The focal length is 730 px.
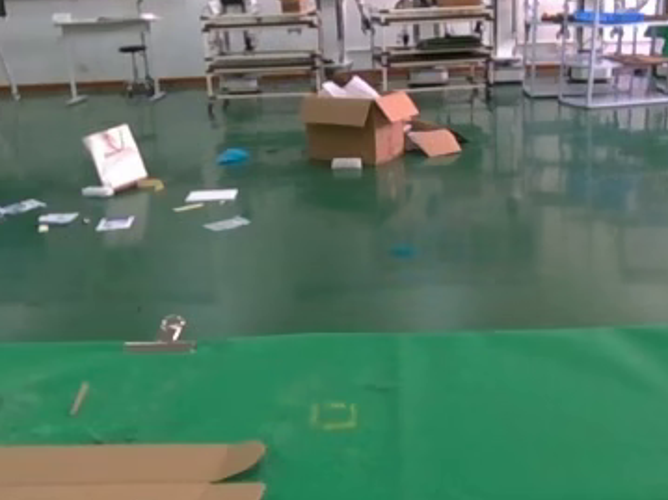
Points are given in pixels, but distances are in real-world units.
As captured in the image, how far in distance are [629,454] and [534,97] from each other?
592.6 cm

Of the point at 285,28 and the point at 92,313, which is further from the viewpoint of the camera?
the point at 285,28

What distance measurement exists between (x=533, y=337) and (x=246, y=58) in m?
5.757

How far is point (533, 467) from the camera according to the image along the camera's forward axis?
1.820ft

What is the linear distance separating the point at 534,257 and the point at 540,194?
90.2 cm

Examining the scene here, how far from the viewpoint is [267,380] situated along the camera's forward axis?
2.320ft

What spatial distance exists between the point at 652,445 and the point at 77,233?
135.18 inches

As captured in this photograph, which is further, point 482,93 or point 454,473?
point 482,93

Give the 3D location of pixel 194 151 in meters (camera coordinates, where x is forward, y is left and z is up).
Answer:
(4.975, 0.937, 0.670)

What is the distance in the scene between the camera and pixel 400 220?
3.647 m

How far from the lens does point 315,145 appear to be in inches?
177.31

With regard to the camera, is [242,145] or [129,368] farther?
[242,145]

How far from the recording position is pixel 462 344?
0.743 metres

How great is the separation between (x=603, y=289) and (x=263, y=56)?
4.160 metres

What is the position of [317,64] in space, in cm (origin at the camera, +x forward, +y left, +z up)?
(612.5, 13.7, 157.6)

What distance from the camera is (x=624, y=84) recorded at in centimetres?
617.0

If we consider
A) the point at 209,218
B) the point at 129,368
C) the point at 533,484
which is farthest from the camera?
the point at 209,218

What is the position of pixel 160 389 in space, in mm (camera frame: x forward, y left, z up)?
(702, 161, -130)

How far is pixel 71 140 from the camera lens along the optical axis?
529.6 cm

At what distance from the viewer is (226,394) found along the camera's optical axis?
68.7 centimetres

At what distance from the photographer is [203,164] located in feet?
15.316

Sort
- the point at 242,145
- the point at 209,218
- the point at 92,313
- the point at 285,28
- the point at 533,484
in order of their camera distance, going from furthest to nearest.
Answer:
the point at 285,28 → the point at 242,145 → the point at 209,218 → the point at 92,313 → the point at 533,484

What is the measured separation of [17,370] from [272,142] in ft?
14.713
